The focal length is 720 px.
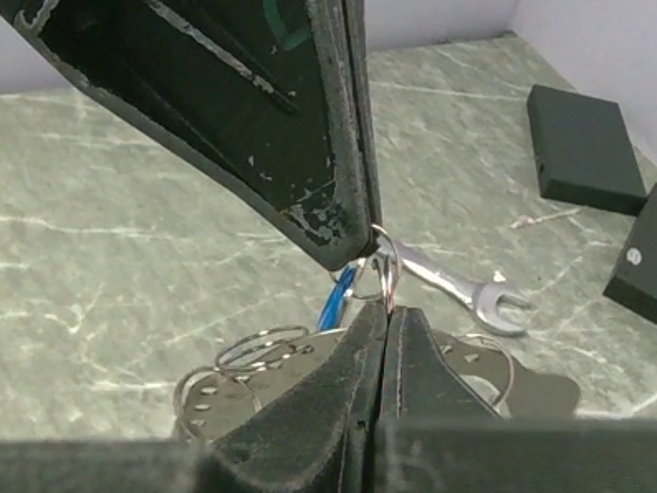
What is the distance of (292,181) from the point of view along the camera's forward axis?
159 millimetres

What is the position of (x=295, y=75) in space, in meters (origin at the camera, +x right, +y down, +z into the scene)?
(-0.006, -0.035, 0.150)

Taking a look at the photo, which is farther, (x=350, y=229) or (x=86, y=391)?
(x=86, y=391)

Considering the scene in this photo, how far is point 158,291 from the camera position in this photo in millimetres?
527

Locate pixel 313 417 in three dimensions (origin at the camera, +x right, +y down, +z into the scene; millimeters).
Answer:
(-2, 20, 87)

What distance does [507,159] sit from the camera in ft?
2.286

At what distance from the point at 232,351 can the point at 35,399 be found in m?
0.121

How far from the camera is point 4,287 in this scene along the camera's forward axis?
0.513 m

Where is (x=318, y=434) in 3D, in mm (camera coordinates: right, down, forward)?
(-1, 21, 82)

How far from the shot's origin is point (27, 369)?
0.472m

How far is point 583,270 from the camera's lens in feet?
1.987

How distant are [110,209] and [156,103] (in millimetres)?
433

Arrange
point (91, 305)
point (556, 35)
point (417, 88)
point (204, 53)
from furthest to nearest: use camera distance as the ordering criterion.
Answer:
point (556, 35) → point (417, 88) → point (91, 305) → point (204, 53)

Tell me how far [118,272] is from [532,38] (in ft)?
1.955

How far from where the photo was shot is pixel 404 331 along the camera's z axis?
12.2cm

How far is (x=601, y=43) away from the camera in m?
0.776

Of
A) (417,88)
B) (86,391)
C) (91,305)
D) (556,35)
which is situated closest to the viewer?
(86,391)

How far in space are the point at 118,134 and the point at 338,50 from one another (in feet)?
1.709

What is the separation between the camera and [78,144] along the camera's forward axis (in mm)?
618

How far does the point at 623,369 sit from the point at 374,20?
471 mm

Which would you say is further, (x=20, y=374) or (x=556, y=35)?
(x=556, y=35)

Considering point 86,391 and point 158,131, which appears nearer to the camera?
point 158,131
